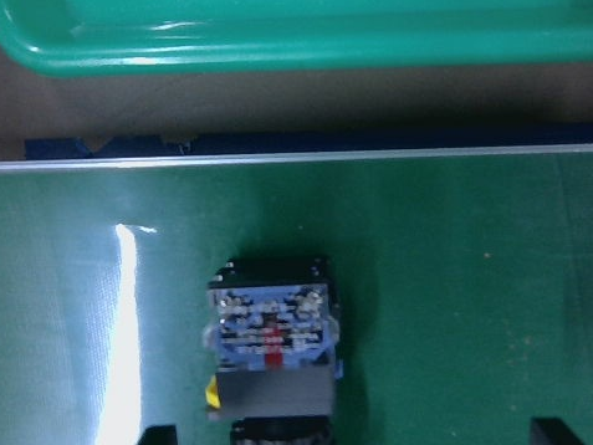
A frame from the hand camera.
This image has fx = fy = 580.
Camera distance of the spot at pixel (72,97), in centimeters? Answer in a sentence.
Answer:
The z-distance from the camera to the spot at pixel (72,97) is 24.2 cm.
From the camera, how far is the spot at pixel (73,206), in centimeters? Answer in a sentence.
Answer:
The spot at pixel (73,206) has a depth from the camera of 18.4 cm.
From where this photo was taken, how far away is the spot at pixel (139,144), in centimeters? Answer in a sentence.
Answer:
The z-distance from the camera to the spot at pixel (139,144) is 24.4 cm.
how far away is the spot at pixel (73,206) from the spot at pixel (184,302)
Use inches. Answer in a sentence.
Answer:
The 3D distance between the spot at pixel (184,302) and the spot at pixel (73,206) comes to 1.8 in.
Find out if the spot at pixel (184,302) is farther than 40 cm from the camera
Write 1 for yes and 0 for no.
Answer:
0
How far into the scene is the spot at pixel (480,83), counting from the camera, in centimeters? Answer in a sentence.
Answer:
Seen from the camera, the spot at pixel (480,83) lies at a depth of 22.9 cm.
